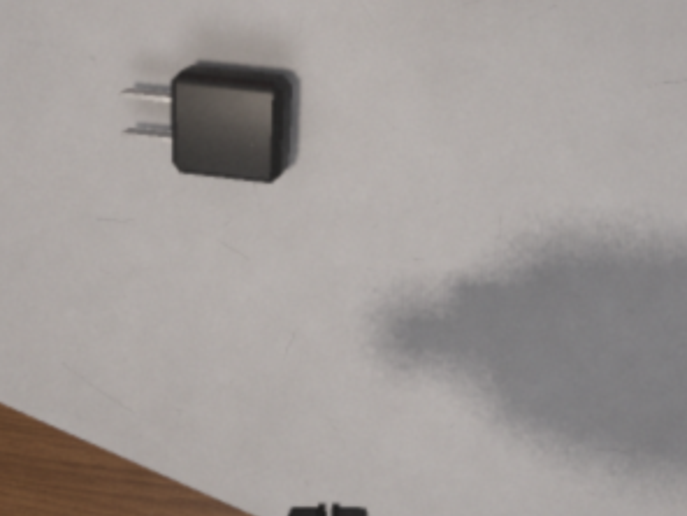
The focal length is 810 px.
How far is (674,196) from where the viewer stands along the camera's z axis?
0.811 ft

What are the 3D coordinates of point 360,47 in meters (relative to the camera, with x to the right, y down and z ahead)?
(0.005, -0.064, 0.245)

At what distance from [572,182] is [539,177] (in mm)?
10

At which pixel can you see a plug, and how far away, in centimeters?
(223, 124), 24.3 centimeters

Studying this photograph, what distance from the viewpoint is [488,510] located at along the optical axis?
11.94 inches

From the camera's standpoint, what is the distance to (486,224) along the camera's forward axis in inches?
10.24

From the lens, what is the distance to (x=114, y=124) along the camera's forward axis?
0.876 ft

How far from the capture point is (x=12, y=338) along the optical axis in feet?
1.005

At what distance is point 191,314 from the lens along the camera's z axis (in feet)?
0.953

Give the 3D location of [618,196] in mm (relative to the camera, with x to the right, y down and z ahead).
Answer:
(86, -19, 250)

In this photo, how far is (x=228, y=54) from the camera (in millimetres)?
252

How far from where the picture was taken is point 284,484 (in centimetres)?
31.3
